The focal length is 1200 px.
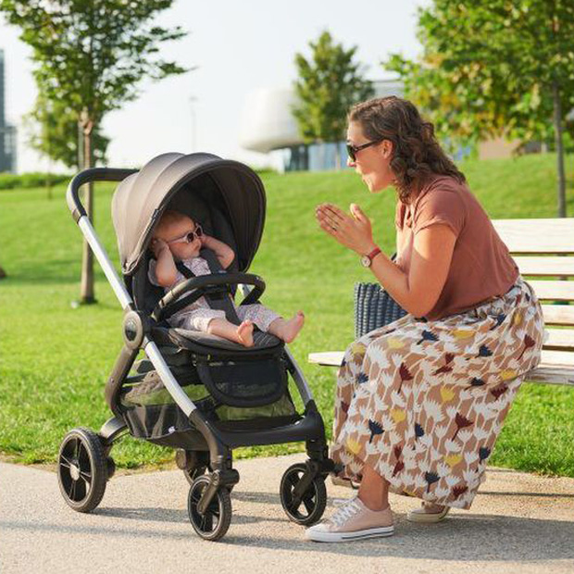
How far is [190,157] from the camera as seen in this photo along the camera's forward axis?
4.73 meters

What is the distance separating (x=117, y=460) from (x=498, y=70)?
13.0 m

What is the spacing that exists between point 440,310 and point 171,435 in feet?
3.62

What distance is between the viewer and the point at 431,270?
4.31m

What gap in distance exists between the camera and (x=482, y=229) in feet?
14.6

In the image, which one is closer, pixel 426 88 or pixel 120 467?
pixel 120 467

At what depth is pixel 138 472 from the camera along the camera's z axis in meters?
5.65

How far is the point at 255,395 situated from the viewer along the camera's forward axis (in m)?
4.48

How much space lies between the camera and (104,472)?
4707 mm

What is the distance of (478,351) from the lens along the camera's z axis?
4.31 metres

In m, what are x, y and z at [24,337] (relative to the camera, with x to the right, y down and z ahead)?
(-2.89, 0.56, 13.26)

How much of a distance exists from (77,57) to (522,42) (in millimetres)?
6424

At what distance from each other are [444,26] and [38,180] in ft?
141

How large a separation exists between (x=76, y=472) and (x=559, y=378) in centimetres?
195

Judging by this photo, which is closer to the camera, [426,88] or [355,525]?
[355,525]

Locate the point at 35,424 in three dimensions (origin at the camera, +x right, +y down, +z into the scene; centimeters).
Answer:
(-144, 79, 692)

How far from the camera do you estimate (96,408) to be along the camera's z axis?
7570 mm

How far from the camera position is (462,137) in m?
20.9

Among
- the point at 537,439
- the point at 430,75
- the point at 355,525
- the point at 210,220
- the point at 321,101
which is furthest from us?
the point at 321,101

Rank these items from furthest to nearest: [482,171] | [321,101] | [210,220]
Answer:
[321,101], [482,171], [210,220]

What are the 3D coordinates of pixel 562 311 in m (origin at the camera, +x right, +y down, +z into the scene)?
(1.30, 0.12, 5.69)

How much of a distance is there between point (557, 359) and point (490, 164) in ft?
90.5

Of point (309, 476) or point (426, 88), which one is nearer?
point (309, 476)
